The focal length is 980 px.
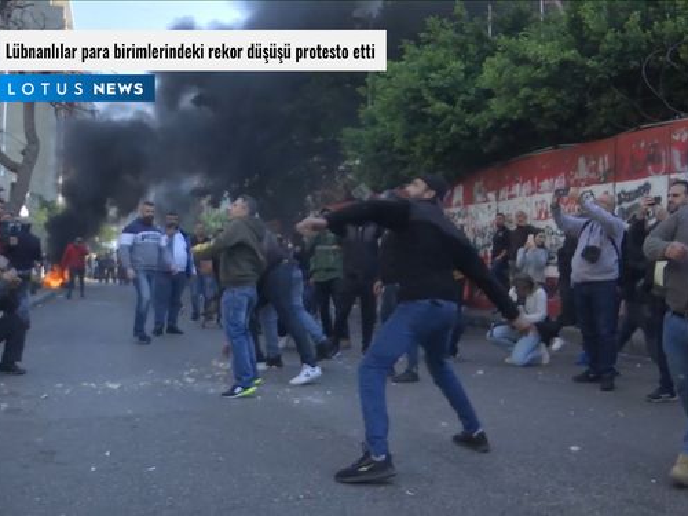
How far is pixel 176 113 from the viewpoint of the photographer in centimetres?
3029

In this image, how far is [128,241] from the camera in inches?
482

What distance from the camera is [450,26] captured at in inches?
627

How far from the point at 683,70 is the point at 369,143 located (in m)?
7.03

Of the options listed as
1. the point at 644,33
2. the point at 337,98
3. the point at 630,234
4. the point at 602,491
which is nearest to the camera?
the point at 602,491

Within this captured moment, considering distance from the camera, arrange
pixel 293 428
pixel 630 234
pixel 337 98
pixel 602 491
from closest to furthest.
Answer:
pixel 602 491 → pixel 293 428 → pixel 630 234 → pixel 337 98

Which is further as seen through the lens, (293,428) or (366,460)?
(293,428)

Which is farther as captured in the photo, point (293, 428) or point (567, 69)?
point (567, 69)

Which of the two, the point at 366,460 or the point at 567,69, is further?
the point at 567,69

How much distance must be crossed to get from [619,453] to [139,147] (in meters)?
27.3

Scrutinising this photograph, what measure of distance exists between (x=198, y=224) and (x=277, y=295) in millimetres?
8051

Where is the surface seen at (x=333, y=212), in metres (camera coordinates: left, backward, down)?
(0.05, -4.85, -0.22)

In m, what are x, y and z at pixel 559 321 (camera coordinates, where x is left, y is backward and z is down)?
(-2.18, -9.91, 0.64)

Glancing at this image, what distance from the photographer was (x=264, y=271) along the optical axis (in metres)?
8.47

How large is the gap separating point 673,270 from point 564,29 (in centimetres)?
809

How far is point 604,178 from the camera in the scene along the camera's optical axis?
12.0m

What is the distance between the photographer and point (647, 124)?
38.5ft

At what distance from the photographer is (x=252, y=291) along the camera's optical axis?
25.5ft

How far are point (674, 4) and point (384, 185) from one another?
23.0 feet

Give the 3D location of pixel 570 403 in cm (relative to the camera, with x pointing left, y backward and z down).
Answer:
(-168, -728, 108)

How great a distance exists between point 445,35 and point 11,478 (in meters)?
11.9

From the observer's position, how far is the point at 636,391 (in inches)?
310

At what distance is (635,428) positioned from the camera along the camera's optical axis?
20.8ft
